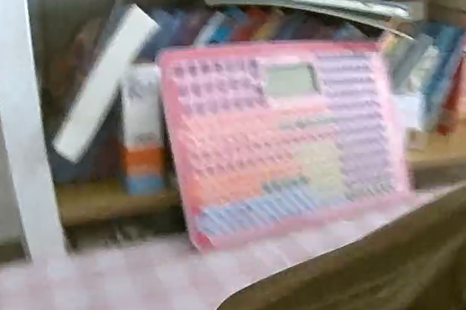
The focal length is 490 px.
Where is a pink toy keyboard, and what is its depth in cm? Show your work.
Pixel: (285, 135)
Endpoints: (268, 42), (303, 224)
Apparent span = sqrt((303 - 268)**2 + (224 - 42)**2) = 185 px
Actual span ~ 21.6 cm
Distance = focal length * actual span / apparent span = 490 * 21.6 / 185 = 57.2 cm
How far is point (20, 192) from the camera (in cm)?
46.8
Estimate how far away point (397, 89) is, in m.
0.65
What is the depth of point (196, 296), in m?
0.44
